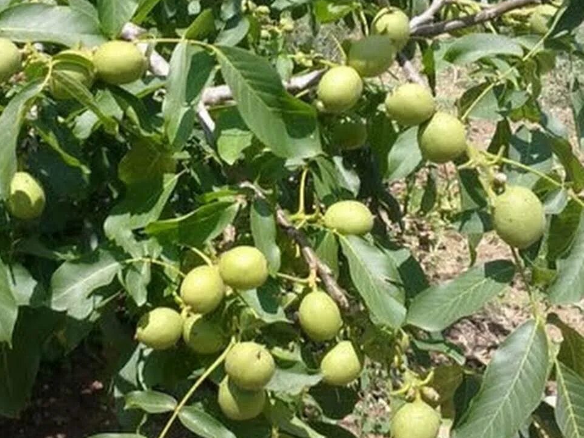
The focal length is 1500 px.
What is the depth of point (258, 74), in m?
1.186
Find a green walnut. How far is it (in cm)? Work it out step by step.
Location: (519, 217)
Edge pixels: (511, 186), (526, 247)
Size in the image = sqrt((526 - 511)^2 + (247 - 186)^2) = 63 px
Physical size: about 4.9 cm
Depth = focal length * physical size / size in the image = 1500 * 4.9 / 63 = 116.7 cm
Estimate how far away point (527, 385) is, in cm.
116.7
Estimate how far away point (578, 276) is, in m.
1.160
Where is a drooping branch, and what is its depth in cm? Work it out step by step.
Location: (307, 251)
Edge pixels: (248, 181), (351, 309)
Size in the image = sqrt((351 - 248)^2 + (309 - 181)^2) = 164 px
Physical size: about 13.6 cm
Depth = focal length * physical size / size in the image = 1500 * 13.6 / 164 = 124.4 cm
